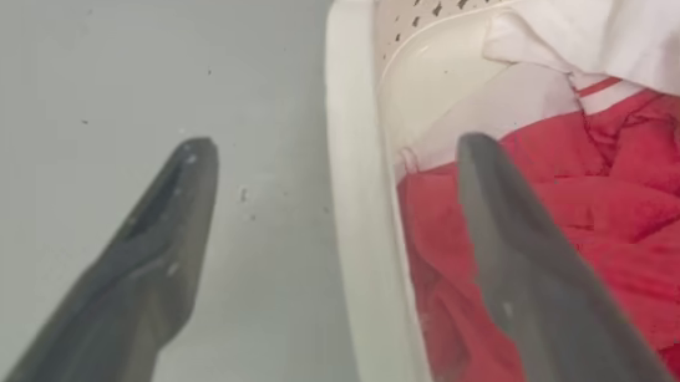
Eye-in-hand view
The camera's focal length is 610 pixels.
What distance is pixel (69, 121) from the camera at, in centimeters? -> 30.2 centimeters
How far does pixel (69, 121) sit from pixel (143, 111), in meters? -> 0.037 meters
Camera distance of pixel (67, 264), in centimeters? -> 29.5 centimeters
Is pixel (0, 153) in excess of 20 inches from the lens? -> no
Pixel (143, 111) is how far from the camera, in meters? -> 0.303 meters
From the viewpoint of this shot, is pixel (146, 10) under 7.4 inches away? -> no
